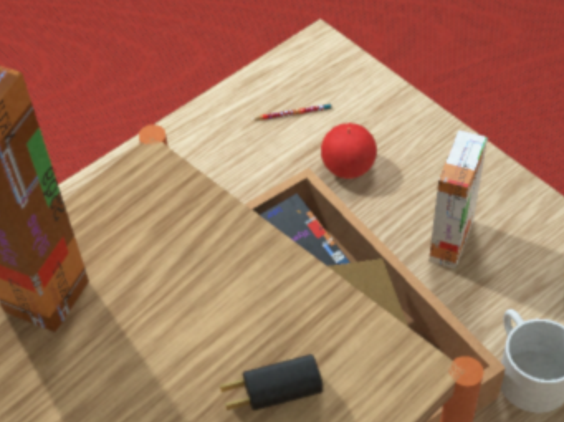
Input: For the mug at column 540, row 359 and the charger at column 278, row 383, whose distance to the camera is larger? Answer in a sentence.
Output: Between the mug at column 540, row 359 and the charger at column 278, row 383, the greater distance from the camera belongs to the mug.
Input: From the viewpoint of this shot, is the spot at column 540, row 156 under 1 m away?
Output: no
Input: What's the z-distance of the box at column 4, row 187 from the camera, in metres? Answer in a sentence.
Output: Along the camera's viewing axis, the box at column 4, row 187 is 0.56 m out.
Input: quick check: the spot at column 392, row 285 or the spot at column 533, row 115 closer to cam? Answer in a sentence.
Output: Comparing how far the spot at column 392, row 285 and the spot at column 533, row 115 are from the camera, the nearer is the spot at column 392, row 285.
